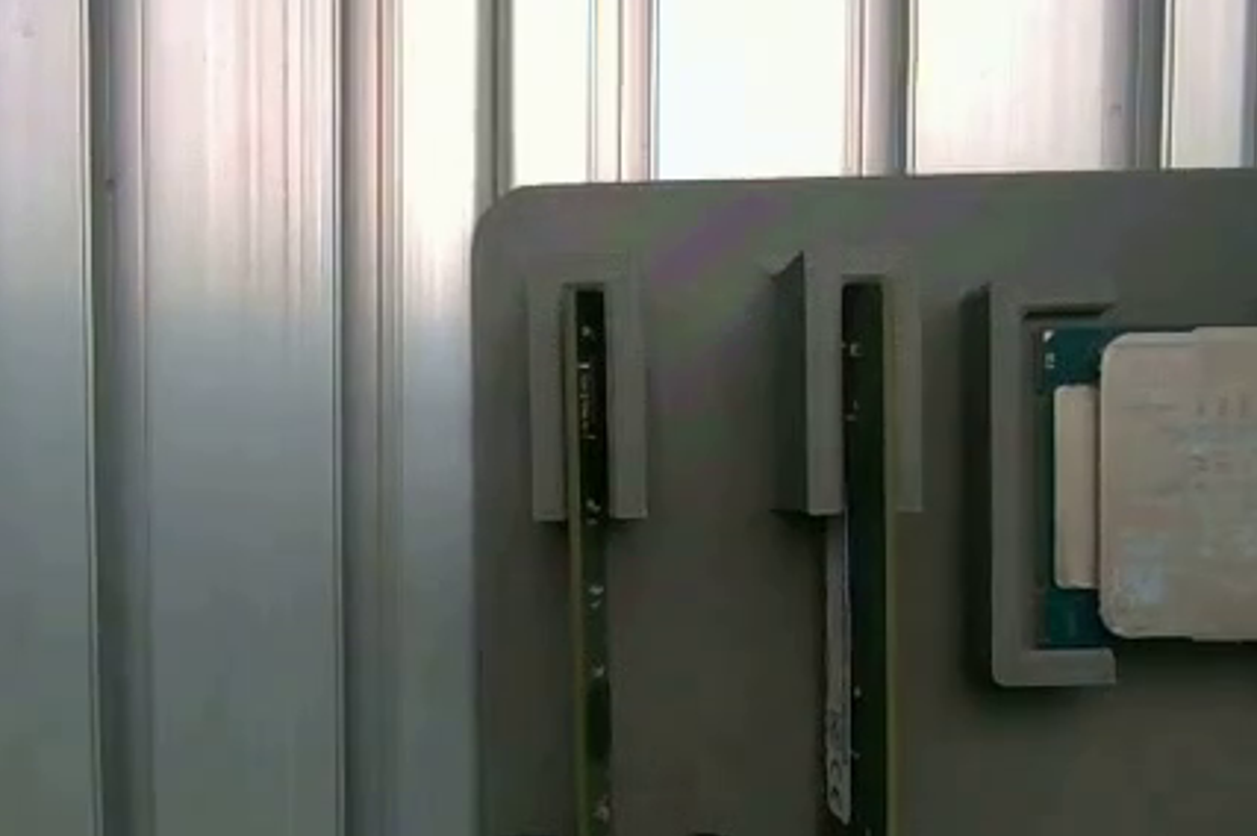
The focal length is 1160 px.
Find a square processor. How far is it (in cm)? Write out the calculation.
Location: (1240, 510)
Opposite edges: (1240, 328), (1240, 640)
Apparent size = 640 - 328 = 312 px
Physical size: about 4.3 cm
Depth = focal length * physical size / apparent size = 1160 * 4.3 / 312 = 16.0 cm
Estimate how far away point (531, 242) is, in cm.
17.4
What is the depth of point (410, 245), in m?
0.182
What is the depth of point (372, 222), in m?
0.182
